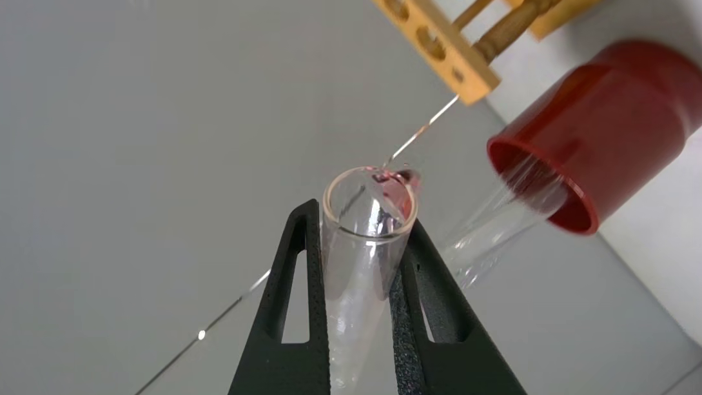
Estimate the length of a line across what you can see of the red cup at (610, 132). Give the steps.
Actual size ≈ 7.4 cm
Edges: (560, 79), (651, 177)
Size in pixels = √((651 − 560)² + (177 − 79)²) = 134 px
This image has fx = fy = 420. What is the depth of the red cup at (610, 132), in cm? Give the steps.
Distance from the camera = focal length × actual size / size in pixels = 420 × 7.4 / 134 = 23.2 cm
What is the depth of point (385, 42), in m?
0.43
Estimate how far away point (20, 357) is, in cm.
47.9
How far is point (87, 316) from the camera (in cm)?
46.8
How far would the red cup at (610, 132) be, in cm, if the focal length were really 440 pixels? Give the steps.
Distance from the camera = focal length × actual size / size in pixels = 440 × 7.4 / 134 = 24.3 cm
